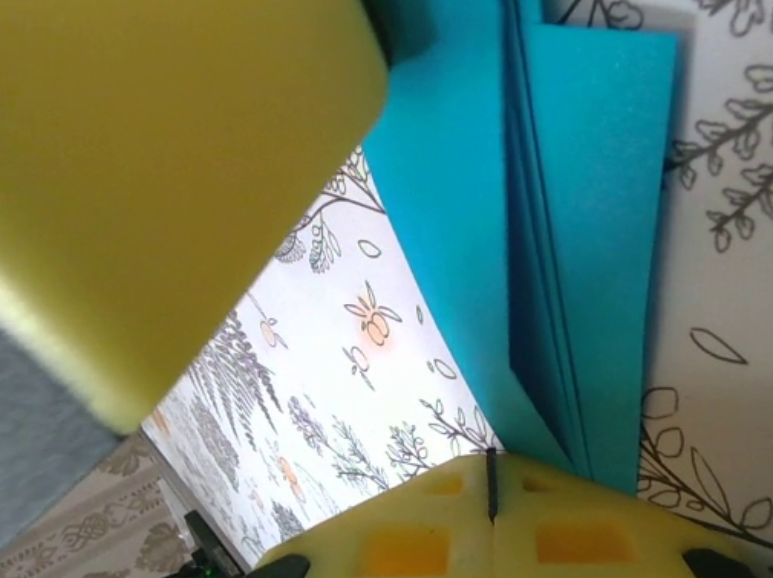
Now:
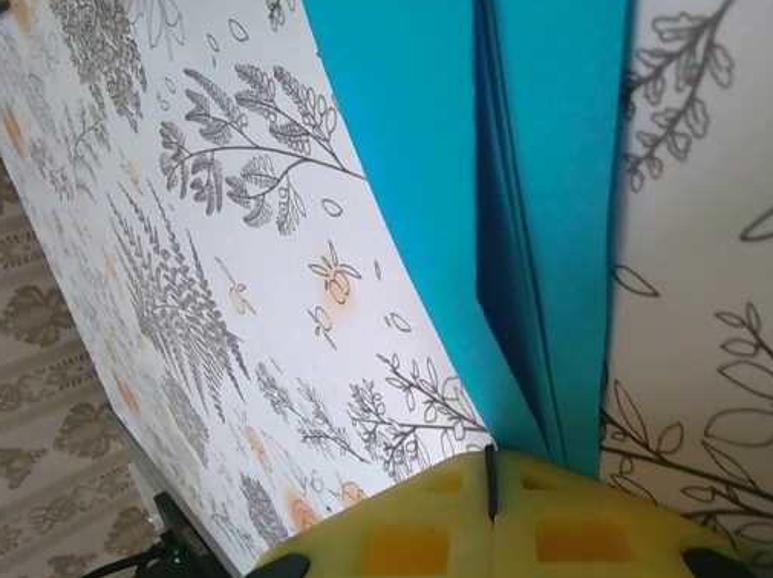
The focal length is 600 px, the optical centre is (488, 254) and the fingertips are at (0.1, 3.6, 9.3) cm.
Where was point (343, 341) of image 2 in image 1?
[381, 383]
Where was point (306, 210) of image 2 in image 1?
[342, 249]
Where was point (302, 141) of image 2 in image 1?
[336, 180]
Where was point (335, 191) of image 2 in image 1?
[373, 233]
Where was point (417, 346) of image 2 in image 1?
[462, 394]
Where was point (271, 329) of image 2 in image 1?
[304, 364]
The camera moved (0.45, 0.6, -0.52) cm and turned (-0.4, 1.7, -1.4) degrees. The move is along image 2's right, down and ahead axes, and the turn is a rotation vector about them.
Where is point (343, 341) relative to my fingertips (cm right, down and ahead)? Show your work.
In image 1: (381, 383)
Lens distortion: small
Corrected for the turn = (381, 383) rotated by (0.4, -1.7, 1.4) degrees = (360, 376)
Disparity in y = 376 - 341 = 35 px
Pixels from centre = 376 - 254 = 122 px
Depth = (focal length * move down - pixels from centre * move ahead) / disparity = (600 * 0.6 - 122 * (-0.52)) / 35 = (360 - (-63.44)) / 35 = 423.44 / 35 = 12.1 cm
Right of the camera = (x - centre x) * depth / focal length = (343 - 488) * 12.1 / 600 = -2.9 cm
Down from the camera = (y - centre y) * depth / focal length = (341 - 254) * 12.1 / 600 = 1.8 cm
From the fingertips = (right, down, depth) - fingertips = (-2.9, 1.8, 12.1) - (0.1, 3.6, 9.3) = (-3.0, -1.8, 2.8) cm
Is that point where the fingertips would close? no
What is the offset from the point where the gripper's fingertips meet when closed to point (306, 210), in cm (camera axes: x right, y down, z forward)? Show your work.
In image 1: (342, 249)
Lens distortion: small
Corrected for the turn = (342, 249) rotated by (0.4, -1.7, 1.4) degrees = (323, 241)
Disparity in y = 241 - 210 = 31 px
Pixels from centre = 241 - 254 = -13 px
Depth = (focal length * move down - pixels from centre * move ahead) / disparity = (600 * 0.6 - (-13) * (-0.52)) / 31 = (360 - 6.76) / 31 = 353.24 / 31 = 11.4 cm
Right of the camera = (x - centre x) * depth / focal length = (306 - 488) * 11.4 / 600 = -3.5 cm
Down from the camera = (y - centre y) * depth / focal length = (210 - 254) * 11.4 / 600 = -0.8 cm
From the fingertips = (right, down, depth) - fingertips = (-3.5, -0.8, 11.4) - (0.1, 3.6, 9.3) = (-3.6, -4.4, 2.1) cm
Is that point where the fingertips would close? no
